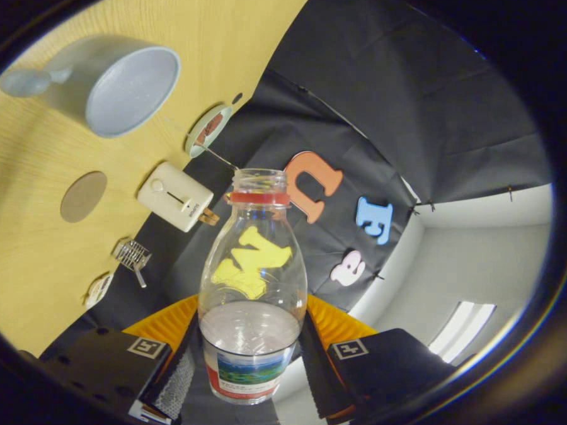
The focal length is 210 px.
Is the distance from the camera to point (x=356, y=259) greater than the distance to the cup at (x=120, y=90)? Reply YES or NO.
YES
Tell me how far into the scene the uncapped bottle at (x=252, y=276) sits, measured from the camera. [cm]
9.1 centimeters
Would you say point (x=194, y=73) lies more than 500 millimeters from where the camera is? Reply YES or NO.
NO
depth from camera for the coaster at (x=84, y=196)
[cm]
21.3 centimeters
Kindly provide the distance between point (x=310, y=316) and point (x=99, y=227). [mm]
488 millimeters
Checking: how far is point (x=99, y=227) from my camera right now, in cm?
32.9 centimeters
